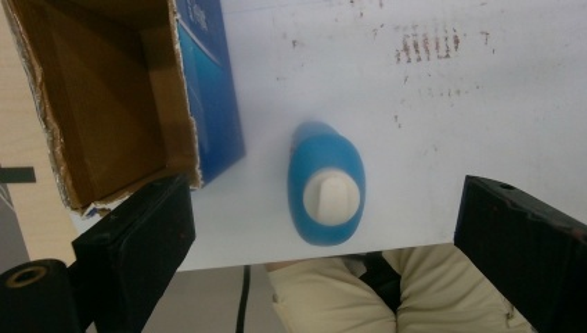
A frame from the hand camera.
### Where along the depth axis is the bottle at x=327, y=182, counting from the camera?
16.3 cm

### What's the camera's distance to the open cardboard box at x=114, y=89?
26.9 cm

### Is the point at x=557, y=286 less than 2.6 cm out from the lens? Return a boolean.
False

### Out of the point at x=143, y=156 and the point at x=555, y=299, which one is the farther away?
The point at x=143, y=156

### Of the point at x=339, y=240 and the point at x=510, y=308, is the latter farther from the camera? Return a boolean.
True

